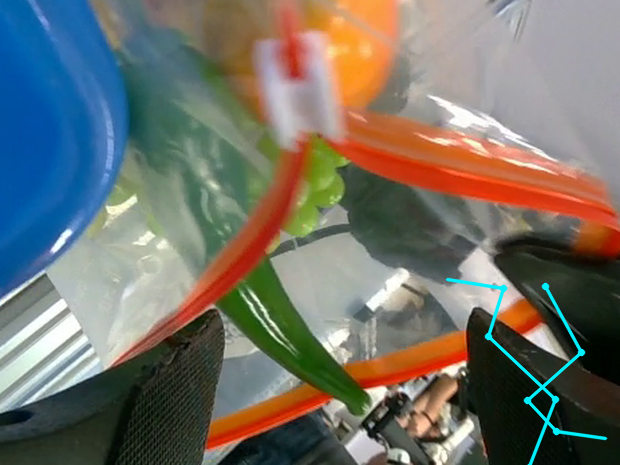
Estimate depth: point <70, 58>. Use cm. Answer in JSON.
{"estimate_cm": 10.4}
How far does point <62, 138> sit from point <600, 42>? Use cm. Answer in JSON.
{"estimate_cm": 56.9}
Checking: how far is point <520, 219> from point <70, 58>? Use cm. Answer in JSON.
{"estimate_cm": 12.4}
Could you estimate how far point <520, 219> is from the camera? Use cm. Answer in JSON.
{"estimate_cm": 15.4}
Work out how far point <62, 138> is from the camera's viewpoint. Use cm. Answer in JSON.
{"estimate_cm": 11.6}
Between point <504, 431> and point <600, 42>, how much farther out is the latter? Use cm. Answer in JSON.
{"estimate_cm": 41.6}
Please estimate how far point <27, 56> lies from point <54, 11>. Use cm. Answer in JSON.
{"estimate_cm": 1.1}
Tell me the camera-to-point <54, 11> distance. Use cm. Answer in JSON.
{"estimate_cm": 9.8}
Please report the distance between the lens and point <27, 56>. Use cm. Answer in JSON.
{"estimate_cm": 10.3}
